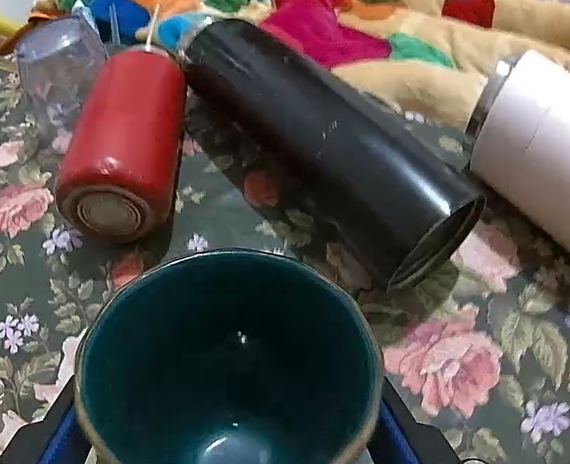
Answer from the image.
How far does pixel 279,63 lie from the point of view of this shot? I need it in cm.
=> 21.6 cm
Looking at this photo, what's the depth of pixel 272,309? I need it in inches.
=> 4.8 in
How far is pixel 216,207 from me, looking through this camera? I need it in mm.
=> 239 mm
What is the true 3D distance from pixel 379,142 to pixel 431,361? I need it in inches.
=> 3.9 in
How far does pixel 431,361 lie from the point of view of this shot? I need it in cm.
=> 18.5 cm
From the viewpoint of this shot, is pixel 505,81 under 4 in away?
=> no
